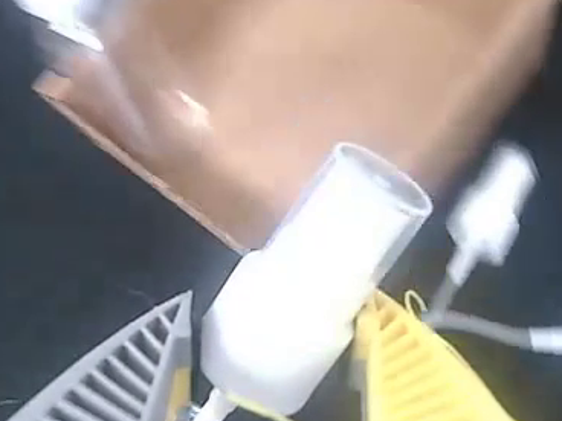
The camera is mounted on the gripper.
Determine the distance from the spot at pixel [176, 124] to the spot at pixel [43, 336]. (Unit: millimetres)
148
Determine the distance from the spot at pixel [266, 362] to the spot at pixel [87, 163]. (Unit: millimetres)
352
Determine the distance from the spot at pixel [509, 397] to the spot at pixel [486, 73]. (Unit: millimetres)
153
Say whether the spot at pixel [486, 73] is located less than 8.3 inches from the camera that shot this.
No
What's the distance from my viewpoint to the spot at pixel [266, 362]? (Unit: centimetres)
12.4
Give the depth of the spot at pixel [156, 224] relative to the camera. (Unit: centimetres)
41.6
